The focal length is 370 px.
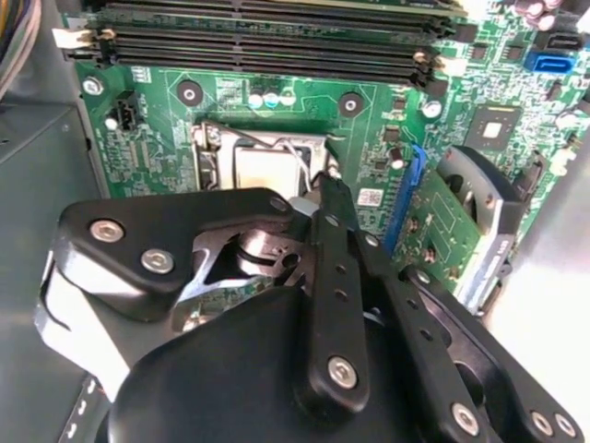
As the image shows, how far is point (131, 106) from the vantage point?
6.52 inches

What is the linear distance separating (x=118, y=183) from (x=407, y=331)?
0.578 ft

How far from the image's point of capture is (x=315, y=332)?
0.231ft

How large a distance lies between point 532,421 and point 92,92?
0.199m

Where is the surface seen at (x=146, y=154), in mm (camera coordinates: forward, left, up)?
(190, 78, 34)

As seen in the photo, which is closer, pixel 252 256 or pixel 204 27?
pixel 252 256

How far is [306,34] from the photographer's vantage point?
155 millimetres

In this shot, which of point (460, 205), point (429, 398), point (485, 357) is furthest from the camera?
point (460, 205)

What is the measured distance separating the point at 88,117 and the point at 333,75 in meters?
0.121

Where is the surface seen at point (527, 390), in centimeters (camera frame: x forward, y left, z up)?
(8.6, -5.6, -4.1)

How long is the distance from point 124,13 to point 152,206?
0.108 meters

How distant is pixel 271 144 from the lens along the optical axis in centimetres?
18.1

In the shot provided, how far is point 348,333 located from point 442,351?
0.025m

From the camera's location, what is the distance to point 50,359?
6.73 inches

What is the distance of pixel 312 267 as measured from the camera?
95 millimetres

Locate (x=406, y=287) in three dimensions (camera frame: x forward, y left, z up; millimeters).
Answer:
(102, -31, -19)

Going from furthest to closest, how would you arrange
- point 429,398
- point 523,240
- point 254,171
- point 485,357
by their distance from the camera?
point 523,240 > point 254,171 > point 485,357 > point 429,398

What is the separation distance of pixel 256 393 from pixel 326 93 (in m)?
0.143

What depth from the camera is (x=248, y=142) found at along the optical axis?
0.593ft

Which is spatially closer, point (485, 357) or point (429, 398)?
point (429, 398)

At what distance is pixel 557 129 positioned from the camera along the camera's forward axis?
18.2 cm

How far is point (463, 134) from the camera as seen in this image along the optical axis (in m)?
0.184

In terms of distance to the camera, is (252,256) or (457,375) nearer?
(457,375)
